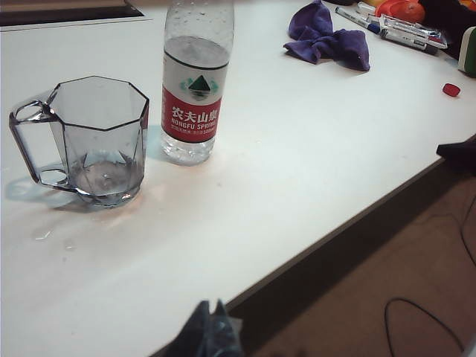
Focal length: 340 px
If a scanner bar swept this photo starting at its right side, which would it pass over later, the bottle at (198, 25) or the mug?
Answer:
the mug
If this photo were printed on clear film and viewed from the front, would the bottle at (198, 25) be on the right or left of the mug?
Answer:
right
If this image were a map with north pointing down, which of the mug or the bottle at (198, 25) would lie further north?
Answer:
the mug
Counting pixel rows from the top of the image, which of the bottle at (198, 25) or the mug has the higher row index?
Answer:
the mug
